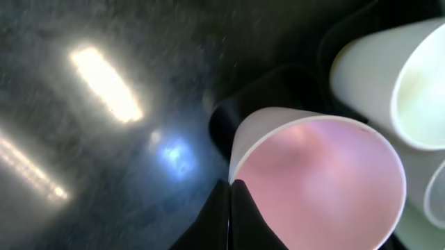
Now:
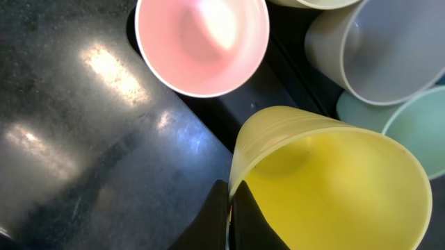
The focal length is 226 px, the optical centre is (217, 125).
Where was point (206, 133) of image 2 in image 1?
hidden
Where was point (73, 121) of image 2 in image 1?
[115, 184]
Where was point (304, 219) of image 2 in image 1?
out of view
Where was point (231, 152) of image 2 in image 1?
hidden
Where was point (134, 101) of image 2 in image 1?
[185, 170]
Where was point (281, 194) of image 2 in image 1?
out of view
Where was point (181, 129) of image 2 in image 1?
hidden
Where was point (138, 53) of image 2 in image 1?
[201, 126]
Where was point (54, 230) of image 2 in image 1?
out of view
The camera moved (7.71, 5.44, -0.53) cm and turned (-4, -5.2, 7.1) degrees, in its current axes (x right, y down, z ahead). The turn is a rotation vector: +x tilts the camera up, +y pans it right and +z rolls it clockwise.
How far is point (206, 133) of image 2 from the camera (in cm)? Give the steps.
Same point in image 1: hidden, so can't triangulate
Estimated depth ≈ 24.3 cm
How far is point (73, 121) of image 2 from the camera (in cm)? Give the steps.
Same point in image 1: (115, 184)
Lens distortion: small
Without the rotation = (115, 184) rotated by (4, 5.2, -7.1) degrees = (147, 176)
Parallax in x = 147 - 73 = 74 px
Pixels from centre = 147 - 217 = -70 px
Depth = (focal length * move right - pixels from centre * move ahead) / parallax = (226 * 7.71 - (-70) * (-0.53)) / 74 = (1742.46 - 37.1) / 74 = 1705.36 / 74 = 23.0 cm
